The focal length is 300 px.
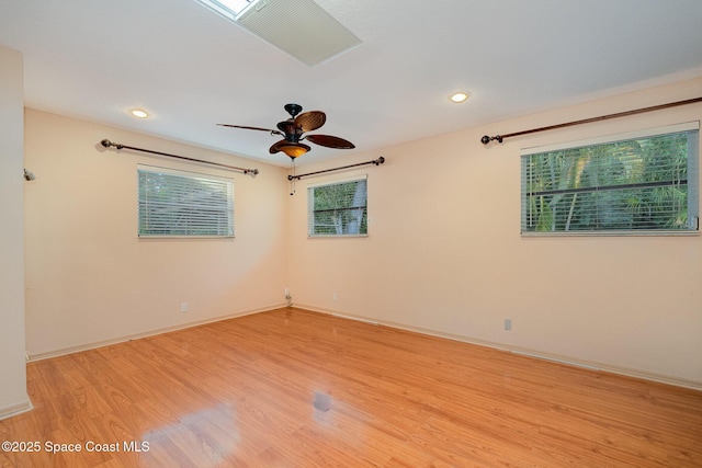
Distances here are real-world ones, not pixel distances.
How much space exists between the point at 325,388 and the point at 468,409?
1.13 metres

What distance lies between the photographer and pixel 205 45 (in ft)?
6.87

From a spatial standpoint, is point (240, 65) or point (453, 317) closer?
point (240, 65)

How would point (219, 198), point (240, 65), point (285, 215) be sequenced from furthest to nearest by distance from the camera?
1. point (285, 215)
2. point (219, 198)
3. point (240, 65)

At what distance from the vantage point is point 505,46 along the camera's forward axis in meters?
2.12

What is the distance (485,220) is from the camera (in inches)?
139

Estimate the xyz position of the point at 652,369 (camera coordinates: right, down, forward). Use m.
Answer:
(2.67, 1.21, 2.65)

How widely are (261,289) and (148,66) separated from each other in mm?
3717

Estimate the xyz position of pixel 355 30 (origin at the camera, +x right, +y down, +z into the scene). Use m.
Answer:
(0.03, -1.32, 1.93)

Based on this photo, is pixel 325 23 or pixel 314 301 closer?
pixel 325 23

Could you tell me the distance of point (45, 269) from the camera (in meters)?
3.17

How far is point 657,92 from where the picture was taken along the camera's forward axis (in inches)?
104

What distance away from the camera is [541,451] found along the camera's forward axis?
1754mm

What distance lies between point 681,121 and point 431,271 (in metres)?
2.69

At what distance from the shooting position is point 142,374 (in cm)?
276

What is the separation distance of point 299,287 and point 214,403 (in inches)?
128

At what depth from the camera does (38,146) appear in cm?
315

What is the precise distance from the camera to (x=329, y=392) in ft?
8.00

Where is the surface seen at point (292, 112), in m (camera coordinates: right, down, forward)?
(-0.56, -1.17, 2.86)

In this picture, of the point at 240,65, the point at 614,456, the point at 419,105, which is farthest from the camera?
the point at 419,105

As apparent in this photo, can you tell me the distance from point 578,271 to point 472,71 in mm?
2202

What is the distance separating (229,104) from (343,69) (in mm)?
1327

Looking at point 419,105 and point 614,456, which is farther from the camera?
point 419,105
